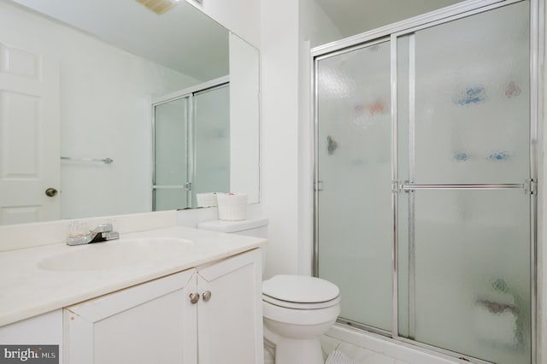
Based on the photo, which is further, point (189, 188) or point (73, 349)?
point (189, 188)

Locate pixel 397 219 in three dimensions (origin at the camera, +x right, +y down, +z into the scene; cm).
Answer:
(74, 22, 161)

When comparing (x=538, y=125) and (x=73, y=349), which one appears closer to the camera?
(x=73, y=349)

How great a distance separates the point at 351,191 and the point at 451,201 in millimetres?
553

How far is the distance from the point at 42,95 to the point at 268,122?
1.30 metres

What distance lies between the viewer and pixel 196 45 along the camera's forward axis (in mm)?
1526

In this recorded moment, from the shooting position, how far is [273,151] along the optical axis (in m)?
1.96

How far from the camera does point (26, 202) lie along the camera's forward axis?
94 cm

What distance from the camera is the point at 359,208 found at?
175cm

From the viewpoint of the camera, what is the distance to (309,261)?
1.92m

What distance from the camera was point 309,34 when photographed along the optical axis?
1.98 meters

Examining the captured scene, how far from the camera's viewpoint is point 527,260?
4.20ft

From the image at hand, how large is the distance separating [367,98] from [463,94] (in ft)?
1.67

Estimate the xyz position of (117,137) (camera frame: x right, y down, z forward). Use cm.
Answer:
(-69, -20, 119)

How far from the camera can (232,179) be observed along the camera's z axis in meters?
1.81

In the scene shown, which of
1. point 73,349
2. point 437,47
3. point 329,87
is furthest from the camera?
point 329,87

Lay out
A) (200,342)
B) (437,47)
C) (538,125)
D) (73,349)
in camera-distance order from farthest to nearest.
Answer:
(437,47)
(538,125)
(200,342)
(73,349)

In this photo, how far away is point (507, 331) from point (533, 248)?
0.43 metres

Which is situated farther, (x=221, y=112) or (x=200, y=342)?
(x=221, y=112)

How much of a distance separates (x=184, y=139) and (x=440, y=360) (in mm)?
1832

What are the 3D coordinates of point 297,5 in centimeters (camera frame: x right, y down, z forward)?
(16, -120, 183)

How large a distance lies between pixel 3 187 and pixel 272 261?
4.83 feet

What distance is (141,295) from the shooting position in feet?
2.17
